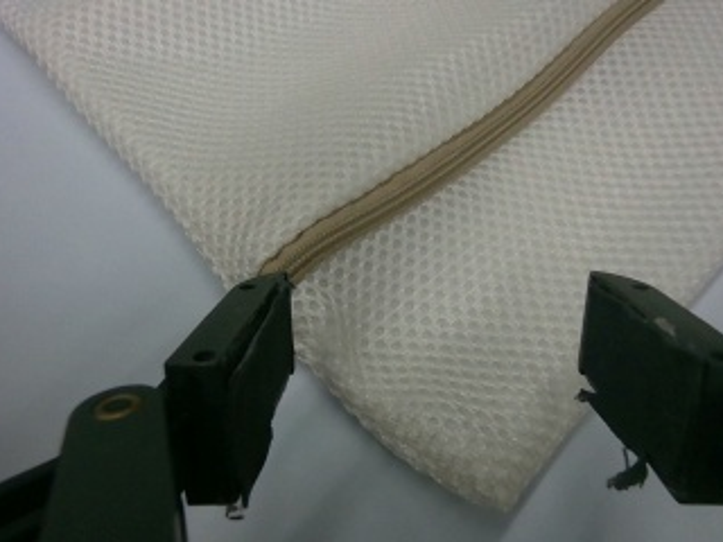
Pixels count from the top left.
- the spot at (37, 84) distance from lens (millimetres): 185
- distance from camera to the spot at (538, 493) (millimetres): 115
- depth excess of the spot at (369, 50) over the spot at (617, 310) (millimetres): 102
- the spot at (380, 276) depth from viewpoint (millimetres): 131
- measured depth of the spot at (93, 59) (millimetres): 187
